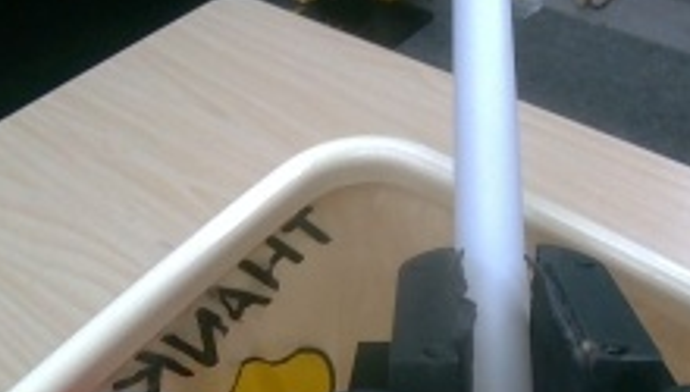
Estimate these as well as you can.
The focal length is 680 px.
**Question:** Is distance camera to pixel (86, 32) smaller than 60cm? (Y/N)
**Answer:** N

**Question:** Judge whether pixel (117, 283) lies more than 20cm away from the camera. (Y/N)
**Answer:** Y

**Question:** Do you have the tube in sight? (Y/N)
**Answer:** Y

